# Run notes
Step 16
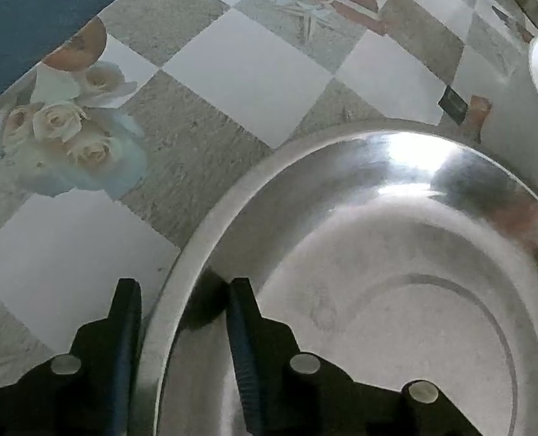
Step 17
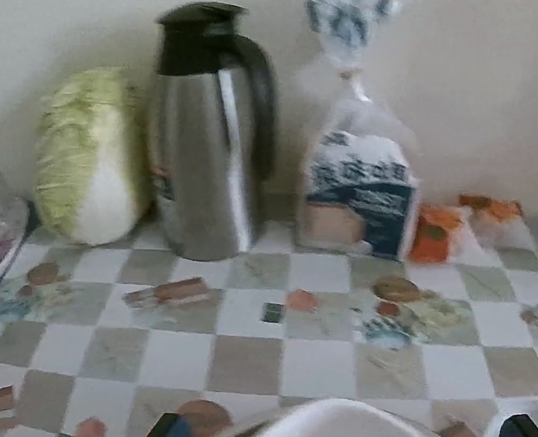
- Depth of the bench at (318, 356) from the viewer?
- It's about 34.9 centimetres away.
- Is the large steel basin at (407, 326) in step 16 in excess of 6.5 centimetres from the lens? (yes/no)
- yes
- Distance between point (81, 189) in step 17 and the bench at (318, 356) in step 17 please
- They're about 31.0 centimetres apart.
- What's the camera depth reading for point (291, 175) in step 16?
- It's roughly 13.3 centimetres from the lens.
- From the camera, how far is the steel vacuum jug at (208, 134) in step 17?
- About 39.2 centimetres from the camera.
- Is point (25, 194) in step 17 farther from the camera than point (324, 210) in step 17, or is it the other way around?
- point (25, 194) in step 17
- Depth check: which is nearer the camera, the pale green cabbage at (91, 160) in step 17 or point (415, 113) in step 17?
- The pale green cabbage at (91, 160) in step 17, by the look of it.
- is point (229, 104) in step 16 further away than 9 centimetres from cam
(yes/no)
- yes
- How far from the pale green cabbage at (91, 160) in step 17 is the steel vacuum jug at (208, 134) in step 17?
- Roughly 13.0 centimetres.
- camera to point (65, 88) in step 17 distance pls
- It's 39.1 centimetres away.
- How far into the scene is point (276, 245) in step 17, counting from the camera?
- Close to 48.2 centimetres.
